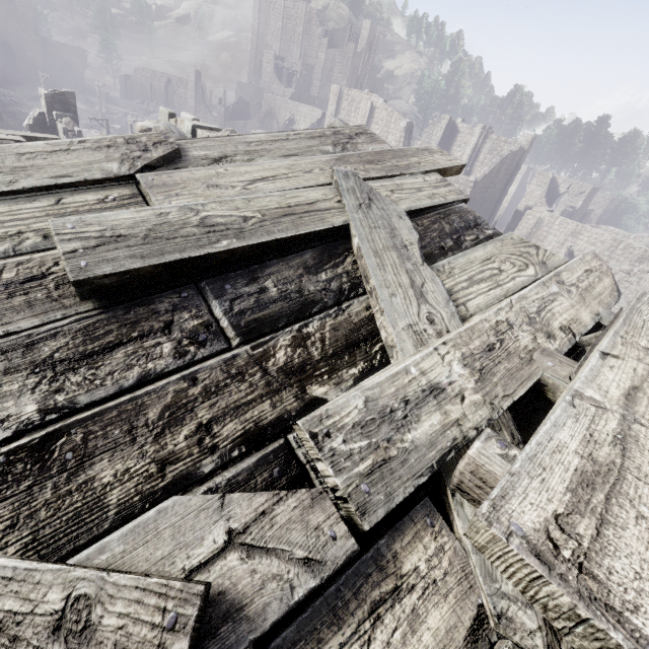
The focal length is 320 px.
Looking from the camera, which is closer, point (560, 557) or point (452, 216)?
point (560, 557)

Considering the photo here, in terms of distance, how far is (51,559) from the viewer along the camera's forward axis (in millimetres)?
1224

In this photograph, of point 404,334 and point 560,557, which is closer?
point 560,557

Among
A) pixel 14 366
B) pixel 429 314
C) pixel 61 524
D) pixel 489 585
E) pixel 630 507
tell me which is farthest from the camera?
pixel 429 314

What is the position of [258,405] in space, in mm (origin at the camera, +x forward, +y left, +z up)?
(1745, 357, -434)

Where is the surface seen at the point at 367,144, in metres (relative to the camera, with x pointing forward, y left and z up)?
(3.96, -0.53, 2.20)

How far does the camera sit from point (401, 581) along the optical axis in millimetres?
1377

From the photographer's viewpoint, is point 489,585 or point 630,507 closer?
point 630,507

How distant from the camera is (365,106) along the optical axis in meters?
35.2

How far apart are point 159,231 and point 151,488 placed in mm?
1520

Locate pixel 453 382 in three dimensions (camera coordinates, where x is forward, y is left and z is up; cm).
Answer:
(190, -76, -34)

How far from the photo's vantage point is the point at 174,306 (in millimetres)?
2002

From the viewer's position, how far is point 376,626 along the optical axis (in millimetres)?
1278

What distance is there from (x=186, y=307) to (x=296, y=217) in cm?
114

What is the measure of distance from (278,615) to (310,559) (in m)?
0.19

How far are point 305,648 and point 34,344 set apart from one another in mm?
1867

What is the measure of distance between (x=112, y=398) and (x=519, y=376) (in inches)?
92.9

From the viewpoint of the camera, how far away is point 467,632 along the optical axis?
52.7 inches

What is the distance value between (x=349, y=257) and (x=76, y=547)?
229cm

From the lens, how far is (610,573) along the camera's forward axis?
929 mm

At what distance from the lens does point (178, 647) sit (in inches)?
37.6

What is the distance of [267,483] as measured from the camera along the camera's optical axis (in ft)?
5.02

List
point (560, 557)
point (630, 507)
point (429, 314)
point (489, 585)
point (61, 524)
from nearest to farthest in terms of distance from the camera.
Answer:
point (560, 557) < point (630, 507) < point (61, 524) < point (489, 585) < point (429, 314)
